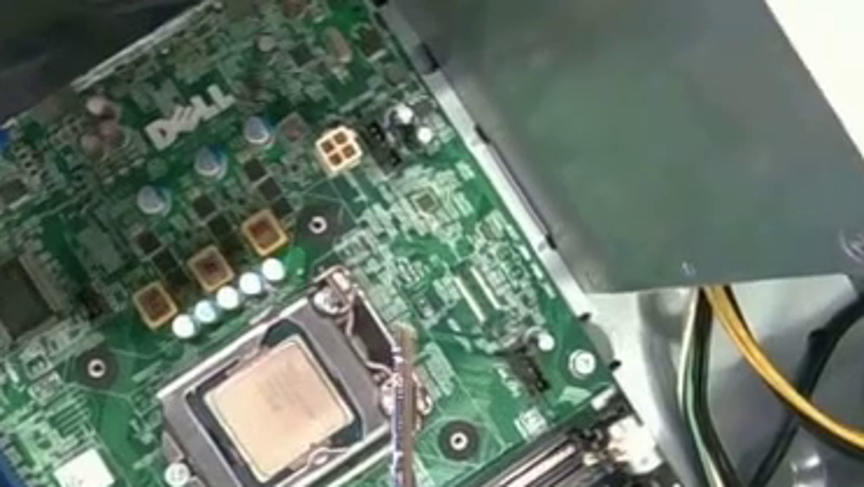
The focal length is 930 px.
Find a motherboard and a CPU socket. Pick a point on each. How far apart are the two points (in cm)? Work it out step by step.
Motherboard: at (10, 432), depth ≈ 26.0 cm
CPU socket: at (280, 415), depth ≈ 26.0 cm
Difference across the image ≈ 7.6 cm
Depth difference = 26.0 − 26.0 = 0.0 cm
Total distance = √(difference across the image² + depth difference²) = √(7.6² + 0.0²) = 7.6 cm
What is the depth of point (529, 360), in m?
0.27
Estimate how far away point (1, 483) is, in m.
0.25
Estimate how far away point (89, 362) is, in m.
0.26
